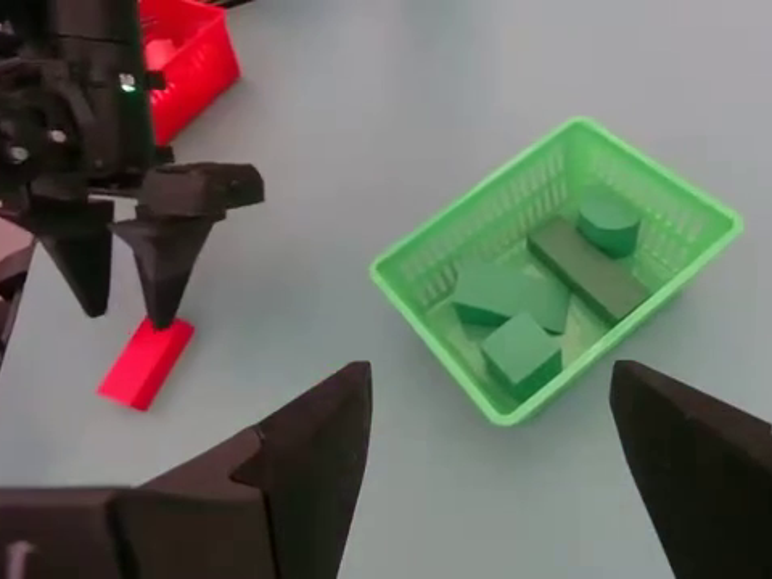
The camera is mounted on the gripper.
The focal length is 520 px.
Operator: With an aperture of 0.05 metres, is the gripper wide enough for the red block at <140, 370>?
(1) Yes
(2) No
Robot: 1
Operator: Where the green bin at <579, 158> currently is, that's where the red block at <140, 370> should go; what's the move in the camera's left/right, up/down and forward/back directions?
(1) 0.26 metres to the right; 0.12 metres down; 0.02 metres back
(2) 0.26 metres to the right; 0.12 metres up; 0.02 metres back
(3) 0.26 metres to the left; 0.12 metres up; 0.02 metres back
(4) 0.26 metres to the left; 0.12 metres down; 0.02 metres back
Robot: 2
